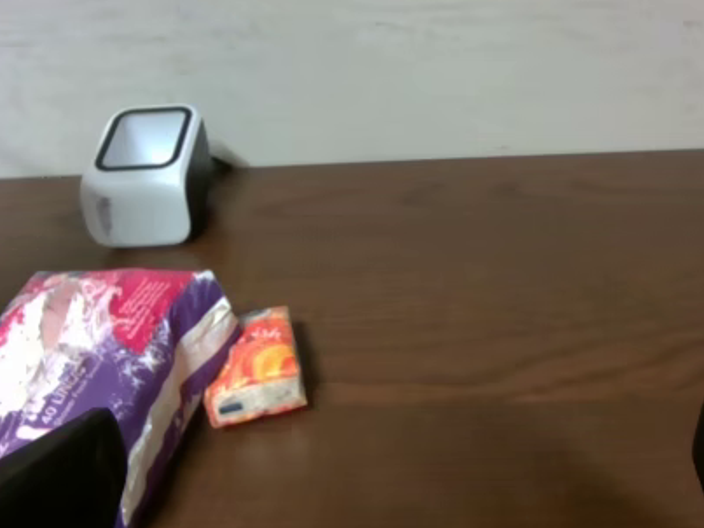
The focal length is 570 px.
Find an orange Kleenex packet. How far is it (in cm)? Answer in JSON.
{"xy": [257, 390], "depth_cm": 29.6}
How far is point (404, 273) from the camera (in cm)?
42.9
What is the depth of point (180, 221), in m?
0.465
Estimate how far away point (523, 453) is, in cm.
28.6
